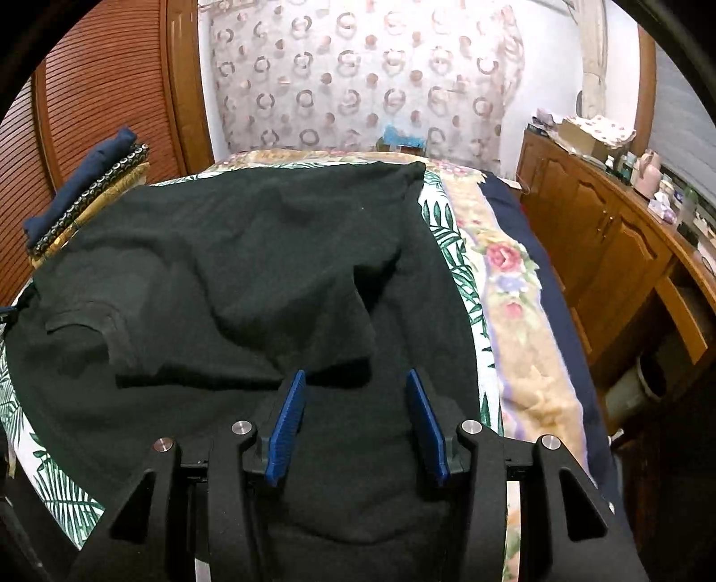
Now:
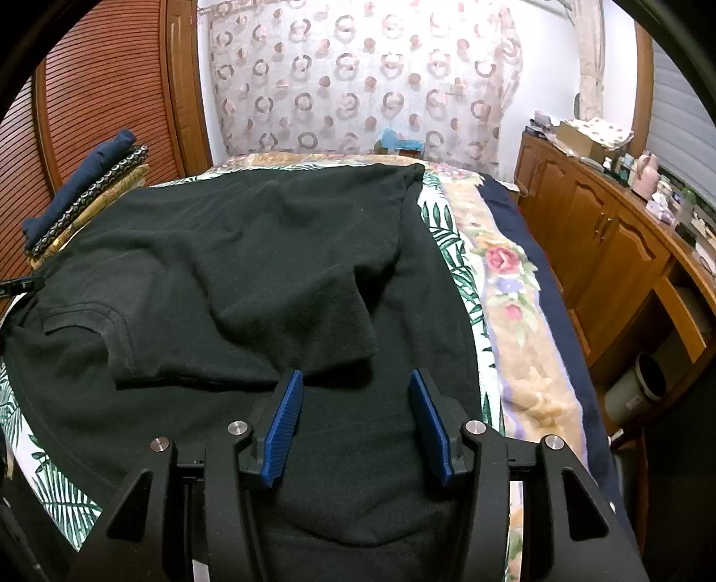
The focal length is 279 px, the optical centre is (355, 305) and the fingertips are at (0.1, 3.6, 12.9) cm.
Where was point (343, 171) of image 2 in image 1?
[343, 170]
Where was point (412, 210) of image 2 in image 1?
[413, 209]
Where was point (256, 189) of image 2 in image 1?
[256, 188]
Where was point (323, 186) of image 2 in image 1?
[323, 184]
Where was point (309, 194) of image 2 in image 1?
[309, 192]
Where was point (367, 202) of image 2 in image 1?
[368, 201]
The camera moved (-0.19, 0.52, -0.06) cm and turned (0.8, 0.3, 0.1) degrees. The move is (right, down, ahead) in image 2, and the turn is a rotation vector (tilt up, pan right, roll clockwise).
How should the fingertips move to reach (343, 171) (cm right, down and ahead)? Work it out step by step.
Same point in image 1: (343, 170)
Lens distortion: small
With the camera's turn undone = (343, 170) rotated by (-0.8, -0.3, -0.1) degrees = (341, 175)
Shift in y = 175 - 171 = 4 px, too small to triangulate
Depth ≈ 26.1 cm
Right of the camera ≈ -1.3 cm
Down from the camera ≈ -13.7 cm
Offset = (right, down, depth) - fingertips = (-1.3, -13.7, 26.1) - (0.1, 3.6, 12.9) = (-1.4, -17.3, 13.2) cm
Would closing now pinch that exact spot? no
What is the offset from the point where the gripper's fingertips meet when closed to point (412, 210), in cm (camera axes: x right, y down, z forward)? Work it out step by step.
Same point in image 1: (413, 209)
Lens distortion: small
With the camera's turn undone = (413, 209) rotated by (-0.8, -0.3, -0.1) degrees = (411, 213)
Shift in y = 213 - 210 = 3 px, too small to triangulate
Depth ≈ 22.2 cm
Right of the camera ≈ 4.8 cm
Down from the camera ≈ -8.0 cm
Offset = (right, down, depth) - fingertips = (4.8, -8.0, 22.2) - (0.1, 3.6, 12.9) = (4.7, -11.6, 9.3) cm
Would closing now pinch that exact spot? no
